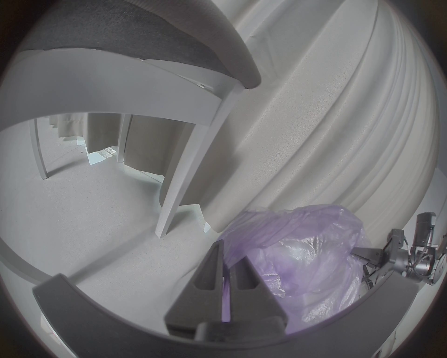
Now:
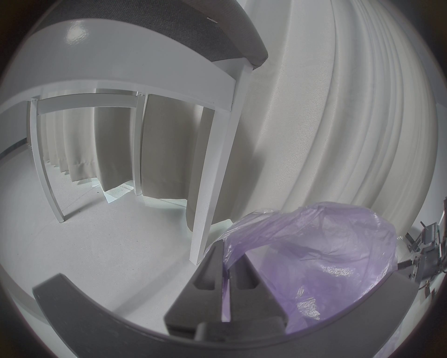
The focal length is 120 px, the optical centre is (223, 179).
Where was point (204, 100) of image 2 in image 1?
[185, 119]
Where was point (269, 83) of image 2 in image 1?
[268, 93]
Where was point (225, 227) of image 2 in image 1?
[192, 210]
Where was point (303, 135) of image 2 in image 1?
[279, 152]
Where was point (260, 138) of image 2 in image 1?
[243, 142]
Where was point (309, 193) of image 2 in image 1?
[272, 201]
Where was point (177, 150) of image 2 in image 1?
[165, 130]
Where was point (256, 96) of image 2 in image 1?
[250, 103]
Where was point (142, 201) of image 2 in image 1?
[122, 169]
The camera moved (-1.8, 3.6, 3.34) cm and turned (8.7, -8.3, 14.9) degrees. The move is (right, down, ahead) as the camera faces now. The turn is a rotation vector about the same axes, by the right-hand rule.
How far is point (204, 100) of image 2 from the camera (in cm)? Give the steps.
Same point in image 1: (185, 119)
Lens distortion: too large to triangulate
Depth by eye ≈ 9.5 cm
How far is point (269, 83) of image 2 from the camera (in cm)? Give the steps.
Same point in image 1: (268, 93)
Lens distortion: too large to triangulate
Depth by eye ≈ 24.6 cm
